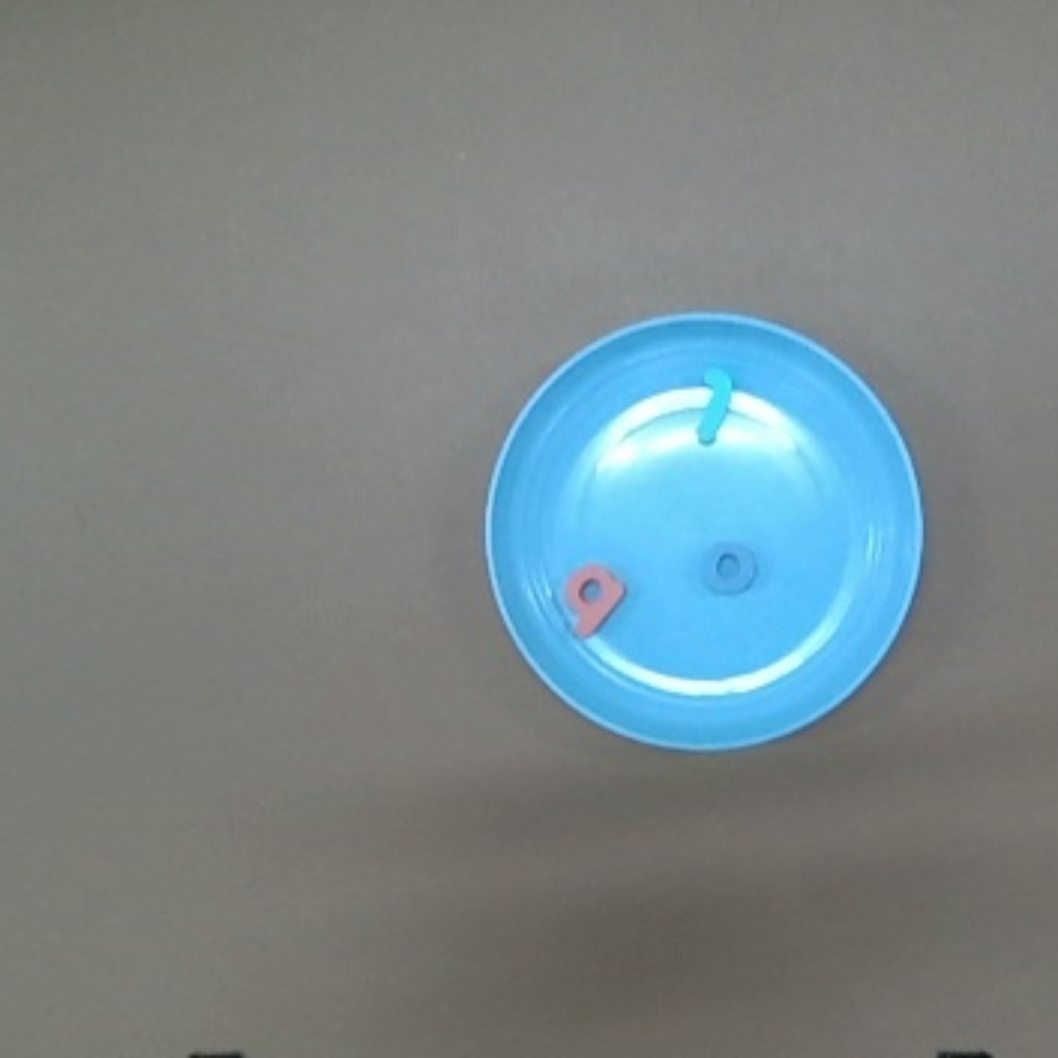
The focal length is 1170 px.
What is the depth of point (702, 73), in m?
0.53
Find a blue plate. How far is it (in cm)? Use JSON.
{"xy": [702, 508], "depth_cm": 54.4}
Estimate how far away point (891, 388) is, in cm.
54.0
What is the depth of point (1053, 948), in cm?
57.0
